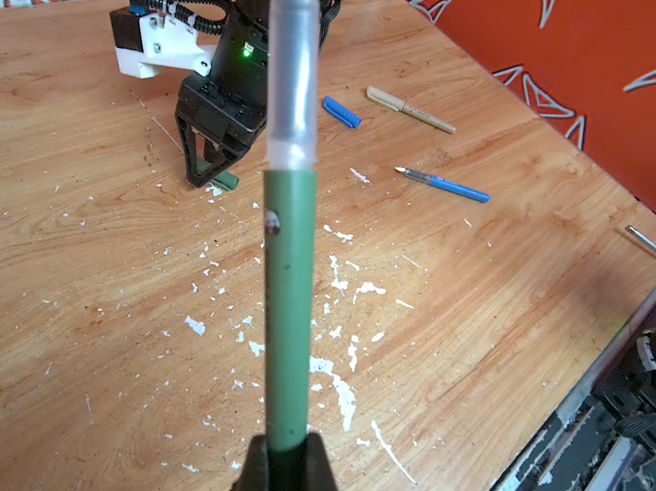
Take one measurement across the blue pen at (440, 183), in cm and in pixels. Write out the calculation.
Real size ≈ 12.3 cm
Edge pixels: (395, 168), (490, 200)
Size in the image = √((490 − 395)² + (200 − 168)²) = 100 px
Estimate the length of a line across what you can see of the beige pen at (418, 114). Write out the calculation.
Real size ≈ 13.6 cm
Edge pixels: (366, 91), (455, 131)
Size in the image = √((455 − 366)² + (131 − 91)²) = 98 px
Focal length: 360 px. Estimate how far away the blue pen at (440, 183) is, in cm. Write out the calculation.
Depth = focal length × real size ÷ size in the image = 360 × 12.3 ÷ 100 = 44.3 cm
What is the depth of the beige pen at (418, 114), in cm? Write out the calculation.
Depth = focal length × real size ÷ size in the image = 360 × 13.6 ÷ 98 = 50.0 cm
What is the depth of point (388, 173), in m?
0.455
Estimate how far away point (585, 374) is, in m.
0.367
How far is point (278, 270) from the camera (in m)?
0.084
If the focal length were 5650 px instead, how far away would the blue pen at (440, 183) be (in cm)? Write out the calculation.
Depth = focal length × real size ÷ size in the image = 5650 × 12.3 ÷ 100 = 695.0 cm
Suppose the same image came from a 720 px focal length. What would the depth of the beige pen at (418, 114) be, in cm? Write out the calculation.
Depth = focal length × real size ÷ size in the image = 720 × 13.6 ÷ 98 = 99.9 cm
